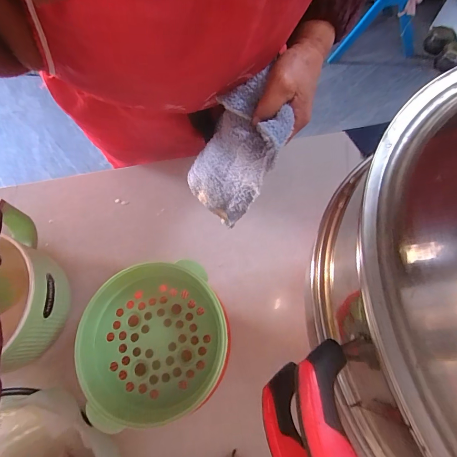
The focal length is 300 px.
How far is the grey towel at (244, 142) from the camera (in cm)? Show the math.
Endpoints: (270, 66), (197, 199)
True size ≈ 18.4 cm
Size in the image = √((270 − 197)² + (199 − 66)²) = 152 px
Distance from the camera = focal length × true size ÷ size in the image = 300 × 18.4 ÷ 152 = 36.3 cm
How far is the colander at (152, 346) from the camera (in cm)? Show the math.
Endpoints: (151, 262), (151, 427)
True size ≈ 20.5 cm
Size in the image = 427 − 262 = 165 px
Distance from the camera = focal length × true size ÷ size in the image = 300 × 20.5 ÷ 165 = 37.3 cm
